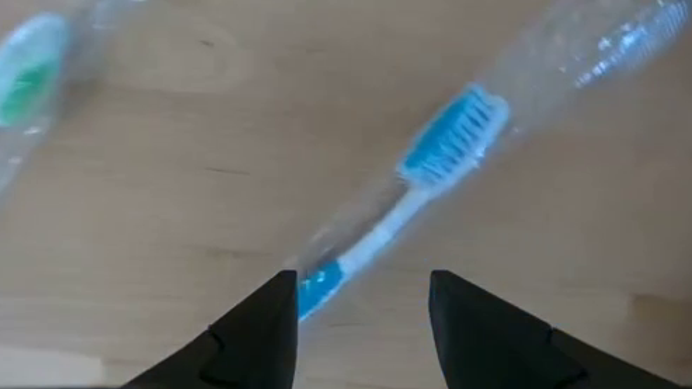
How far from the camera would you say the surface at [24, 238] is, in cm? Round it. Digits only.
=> 14
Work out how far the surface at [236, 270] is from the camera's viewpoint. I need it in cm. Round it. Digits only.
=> 15
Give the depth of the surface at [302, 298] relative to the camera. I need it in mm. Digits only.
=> 142
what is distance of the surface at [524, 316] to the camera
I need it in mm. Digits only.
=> 81
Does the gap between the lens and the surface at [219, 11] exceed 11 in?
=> nope
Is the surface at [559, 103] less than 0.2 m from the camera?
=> yep
